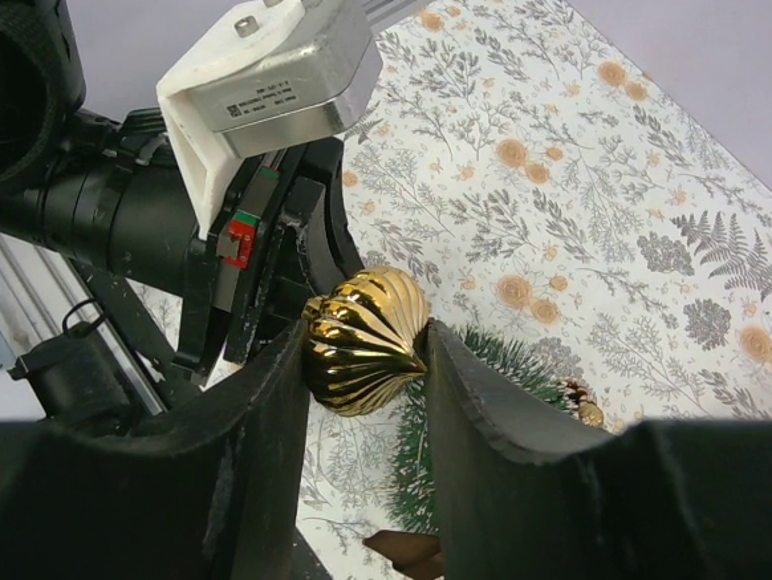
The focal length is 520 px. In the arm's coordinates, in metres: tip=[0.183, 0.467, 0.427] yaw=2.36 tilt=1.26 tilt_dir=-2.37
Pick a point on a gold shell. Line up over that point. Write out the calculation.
Gold shell: pixel (360, 357)
Going straight down, the gripper lands at: (363, 334)
Offset right in the picture ≈ -0.001 m
Offset up in the picture ≈ -0.009 m
Picture right, in the arm's axes = (cos(yaw), sin(yaw)) = (cos(2.36), sin(2.36)) = (-0.710, 0.704)
Picture up, in the arm's axes = (-sin(yaw), cos(yaw)) = (-0.704, -0.710)
Move = offset right × picture right + offset up × picture up = -0.001 × (-0.710, 0.704) + (-0.009) × (-0.704, -0.710) = (0.007, 0.006) m
Target = tip + move = (0.183, 0.467) + (0.007, 0.006) = (0.190, 0.473) m
Distance to move = √(0.007² + 0.006²) = 0.009 m
Lined up before the move (within 0.02 m)? 0.009 < 0.02, so yes
